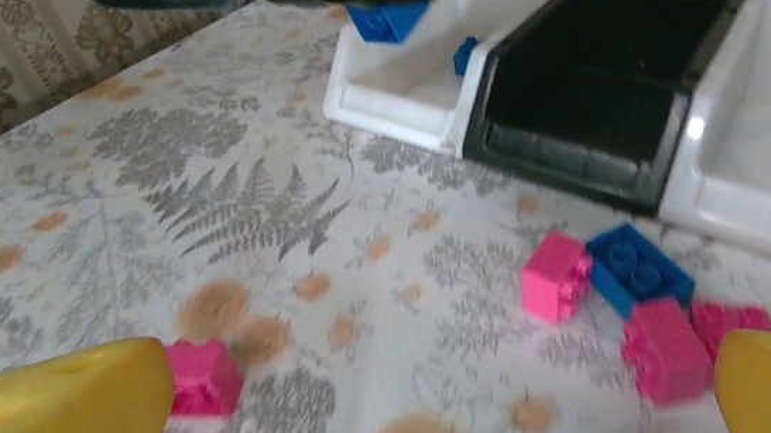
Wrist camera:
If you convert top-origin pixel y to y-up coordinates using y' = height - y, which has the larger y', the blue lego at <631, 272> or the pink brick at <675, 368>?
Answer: The blue lego.
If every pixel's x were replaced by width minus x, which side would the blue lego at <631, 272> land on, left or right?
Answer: Left.
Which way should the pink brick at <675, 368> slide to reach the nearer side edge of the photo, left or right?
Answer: Right.
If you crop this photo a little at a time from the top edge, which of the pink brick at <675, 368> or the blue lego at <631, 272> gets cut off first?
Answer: The blue lego.
